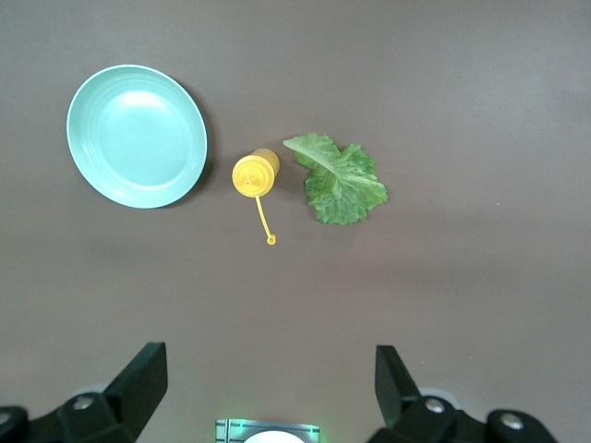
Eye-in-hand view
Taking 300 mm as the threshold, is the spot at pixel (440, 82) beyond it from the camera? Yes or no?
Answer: Yes
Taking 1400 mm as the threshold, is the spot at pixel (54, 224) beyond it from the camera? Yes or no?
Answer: No
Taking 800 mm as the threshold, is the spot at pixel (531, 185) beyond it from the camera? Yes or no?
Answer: No
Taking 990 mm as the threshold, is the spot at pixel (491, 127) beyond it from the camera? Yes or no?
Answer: No
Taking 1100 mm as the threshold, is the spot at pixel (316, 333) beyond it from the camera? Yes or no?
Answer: No
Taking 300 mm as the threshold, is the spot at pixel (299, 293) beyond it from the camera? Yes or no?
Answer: Yes
